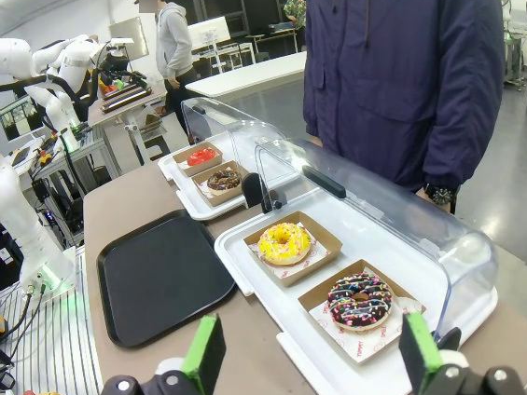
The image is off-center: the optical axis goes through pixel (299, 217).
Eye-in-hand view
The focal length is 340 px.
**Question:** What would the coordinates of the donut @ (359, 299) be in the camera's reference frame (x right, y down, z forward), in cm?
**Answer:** (8.5, 11.5, 46.0)

